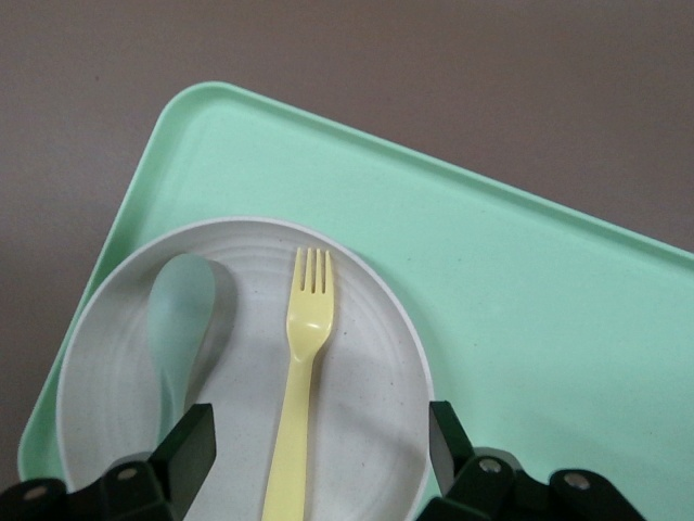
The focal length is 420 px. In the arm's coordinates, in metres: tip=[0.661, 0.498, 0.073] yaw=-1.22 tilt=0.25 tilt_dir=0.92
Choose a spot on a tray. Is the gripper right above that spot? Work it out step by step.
Tray: at (521, 326)
Spot straight below the gripper: (342, 387)
Error right in the image ≈ 0.093 m
Error up in the image ≈ 0.031 m
Image right, in the arm's axes = (cos(yaw), sin(yaw)) = (cos(-1.22), sin(-1.22)) = (0.344, -0.939)
Image up, in the arm's axes = (-sin(yaw), cos(yaw)) = (0.939, 0.344)
Move = error right × image right + error up × image up = 0.093 × (0.344, -0.939) + 0.031 × (0.939, 0.344) = (0.061, -0.077) m
Goal = tip + move = (0.661, 0.498) + (0.061, -0.077) = (0.722, 0.421) m
Distance to move = √(0.061² + (-0.077)²) = 0.098 m
Lined up (within 0.02 m)? 0.098 ≥ 0.02, so no
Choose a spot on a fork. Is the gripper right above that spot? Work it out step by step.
Fork: at (301, 364)
Spot straight below the gripper: (342, 387)
Error right in the image ≈ -0.018 m
Error up in the image ≈ 0.014 m
Image right, in the arm's axes = (cos(yaw), sin(yaw)) = (cos(-1.22), sin(-1.22)) = (0.344, -0.939)
Image up, in the arm's axes = (-sin(yaw), cos(yaw)) = (0.939, 0.344)
Move = error right × image right + error up × image up = -0.018 × (0.344, -0.939) + 0.014 × (0.939, 0.344) = (0.007, 0.022) m
Goal = tip + move = (0.661, 0.498) + (0.007, 0.022) = (0.668, 0.520) m
Distance to move = √(0.007² + 0.022²) = 0.023 m
Lined up (within 0.02 m)? 0.023 ≥ 0.02, so no
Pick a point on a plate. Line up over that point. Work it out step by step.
Plate: at (369, 435)
Spot straight below the gripper: (342, 387)
Error right in the image ≈ 0.013 m
Error up in the image ≈ -0.025 m
Image right, in the arm's axes = (cos(yaw), sin(yaw)) = (cos(-1.22), sin(-1.22)) = (0.344, -0.939)
Image up, in the arm's axes = (-sin(yaw), cos(yaw)) = (0.939, 0.344)
Move = error right × image right + error up × image up = 0.013 × (0.344, -0.939) + (-0.025) × (0.939, 0.344) = (-0.019, -0.021) m
Goal = tip + move = (0.661, 0.498) + (-0.019, -0.021) = (0.642, 0.477) m
Distance to move = √((-0.019)² + (-0.021)²) = 0.028 m
Lined up to begin with (within 0.02 m)? 0.028 ≥ 0.02, so no
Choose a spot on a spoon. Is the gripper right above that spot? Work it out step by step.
Spoon: at (179, 315)
Spot straight below the gripper: (342, 387)
Error right in the image ≈ -0.073 m
Error up in the image ≈ 0.039 m
Image right, in the arm's axes = (cos(yaw), sin(yaw)) = (cos(-1.22), sin(-1.22)) = (0.344, -0.939)
Image up, in the arm's axes = (-sin(yaw), cos(yaw)) = (0.939, 0.344)
Move = error right × image right + error up × image up = -0.073 × (0.344, -0.939) + 0.039 × (0.939, 0.344) = (0.012, 0.082) m
Goal = tip + move = (0.661, 0.498) + (0.012, 0.082) = (0.673, 0.580) m
Distance to move = √(0.012² + 0.082²) = 0.083 m
Lined up (within 0.02 m)? 0.083 ≥ 0.02, so no
